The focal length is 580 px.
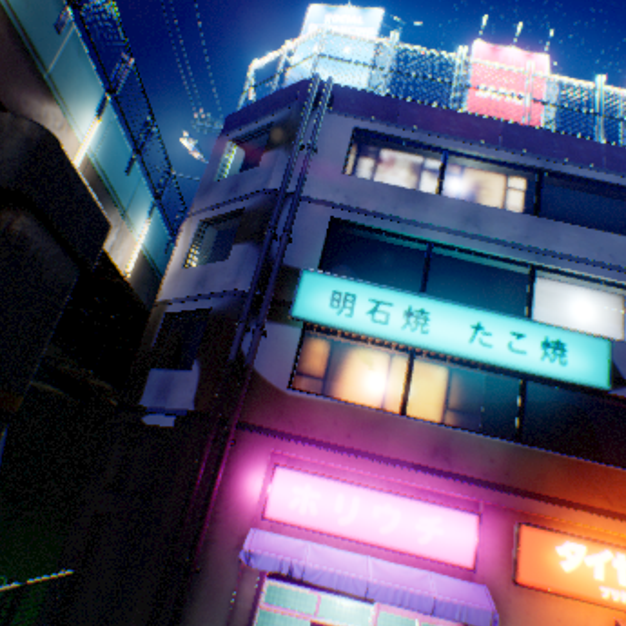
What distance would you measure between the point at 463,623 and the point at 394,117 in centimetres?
1258

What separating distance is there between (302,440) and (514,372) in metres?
5.32

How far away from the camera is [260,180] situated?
1585 centimetres

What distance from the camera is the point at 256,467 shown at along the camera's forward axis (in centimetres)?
1320

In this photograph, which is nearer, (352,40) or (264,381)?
(264,381)

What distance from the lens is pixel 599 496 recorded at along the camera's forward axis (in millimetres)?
13184

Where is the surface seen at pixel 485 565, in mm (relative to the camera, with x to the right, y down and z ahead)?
(3696, 5269, 12979)

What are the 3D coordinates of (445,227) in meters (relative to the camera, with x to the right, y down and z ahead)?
(3.54, -2.33, 15.17)

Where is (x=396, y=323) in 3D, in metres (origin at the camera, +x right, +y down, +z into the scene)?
(2.05, 0.19, 14.20)

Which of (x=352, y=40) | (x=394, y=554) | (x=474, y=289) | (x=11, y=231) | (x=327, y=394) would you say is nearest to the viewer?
(x=11, y=231)

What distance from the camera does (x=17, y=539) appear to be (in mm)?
38399

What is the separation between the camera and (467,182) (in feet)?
53.6

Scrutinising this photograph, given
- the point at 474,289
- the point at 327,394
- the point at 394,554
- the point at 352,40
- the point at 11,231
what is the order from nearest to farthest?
the point at 11,231 → the point at 394,554 → the point at 327,394 → the point at 474,289 → the point at 352,40

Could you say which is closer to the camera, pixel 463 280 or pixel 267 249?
pixel 267 249

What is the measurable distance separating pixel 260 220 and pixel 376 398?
17.7 feet

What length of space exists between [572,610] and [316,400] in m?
6.83

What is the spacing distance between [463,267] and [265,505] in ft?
25.4

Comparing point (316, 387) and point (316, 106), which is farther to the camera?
point (316, 106)

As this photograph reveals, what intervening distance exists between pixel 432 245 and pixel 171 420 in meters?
7.80

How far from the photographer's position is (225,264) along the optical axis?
15.3 m

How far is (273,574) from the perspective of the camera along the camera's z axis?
42.6 feet

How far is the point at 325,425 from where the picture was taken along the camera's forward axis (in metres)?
13.5

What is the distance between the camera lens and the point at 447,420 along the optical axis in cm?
1424
